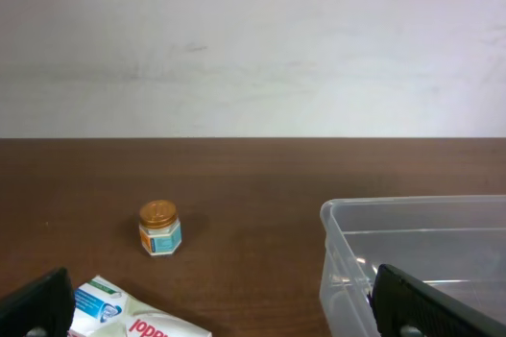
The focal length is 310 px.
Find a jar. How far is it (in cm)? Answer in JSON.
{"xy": [159, 222], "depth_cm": 32.4}
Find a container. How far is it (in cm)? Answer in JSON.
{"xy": [456, 239], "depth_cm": 28.9}
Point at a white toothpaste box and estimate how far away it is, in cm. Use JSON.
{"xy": [116, 321], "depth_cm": 23.9}
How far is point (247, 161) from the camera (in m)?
0.542
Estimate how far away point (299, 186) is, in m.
0.472
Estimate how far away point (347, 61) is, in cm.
56.3
